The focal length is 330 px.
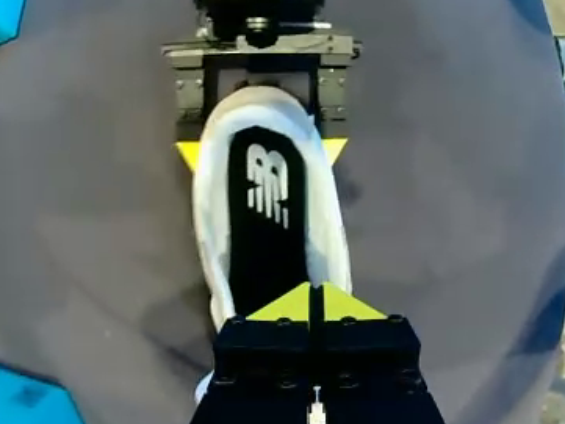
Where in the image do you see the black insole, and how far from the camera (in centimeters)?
(265, 190), 23.8 centimeters

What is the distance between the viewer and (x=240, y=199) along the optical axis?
241 millimetres

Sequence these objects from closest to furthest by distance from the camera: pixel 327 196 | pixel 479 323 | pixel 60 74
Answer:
pixel 327 196 < pixel 60 74 < pixel 479 323

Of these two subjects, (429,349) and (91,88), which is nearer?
(91,88)

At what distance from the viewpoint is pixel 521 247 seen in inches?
11.53

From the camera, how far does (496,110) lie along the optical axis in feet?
0.89

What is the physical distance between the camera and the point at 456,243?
0.29m

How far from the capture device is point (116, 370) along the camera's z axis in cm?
29.7

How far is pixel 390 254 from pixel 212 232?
168 mm

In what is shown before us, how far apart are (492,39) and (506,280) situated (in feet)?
0.87

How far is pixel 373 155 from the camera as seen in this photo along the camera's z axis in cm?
27.5

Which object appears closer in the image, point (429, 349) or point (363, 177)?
point (363, 177)

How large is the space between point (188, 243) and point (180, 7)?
0.704 feet

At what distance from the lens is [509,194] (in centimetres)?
28.4

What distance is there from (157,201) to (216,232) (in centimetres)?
10.0

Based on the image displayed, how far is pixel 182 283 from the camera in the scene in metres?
0.29

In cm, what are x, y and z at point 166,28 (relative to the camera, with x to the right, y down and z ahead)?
(-11.1, -16.1, 25.6)

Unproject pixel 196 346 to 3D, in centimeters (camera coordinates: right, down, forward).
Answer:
(-8.4, 13.1, 29.4)
